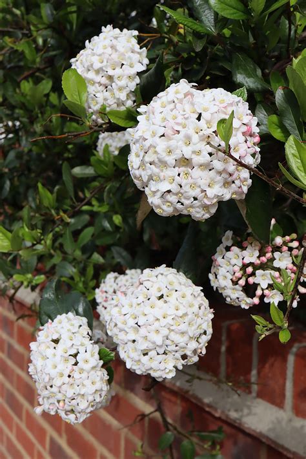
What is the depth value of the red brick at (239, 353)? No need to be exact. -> 74 cm
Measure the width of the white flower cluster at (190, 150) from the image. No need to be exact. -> 9 cm
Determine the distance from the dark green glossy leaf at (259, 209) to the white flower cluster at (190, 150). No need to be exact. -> 8 cm
